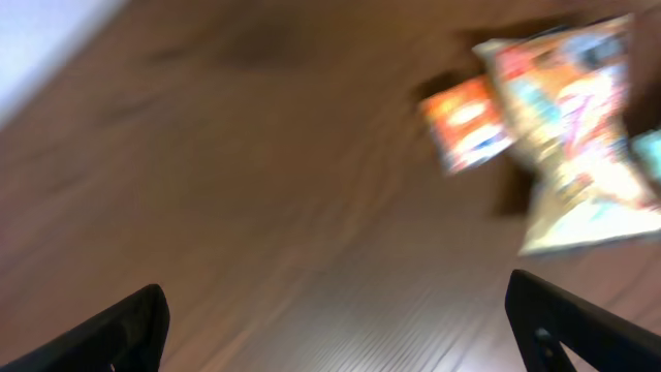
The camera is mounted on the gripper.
Prompt: Where does the snack bag at 462,114 sit, left or right, with respect to the gripper?
(a) right
(b) left
Response: a

Prompt: How far must the jaws travel forward to reach the level of the snack bag at 462,114?
(a) 10.2 inches
(b) 4.1 inches
(c) 16.1 inches
(d) 6.5 inches
Response: a

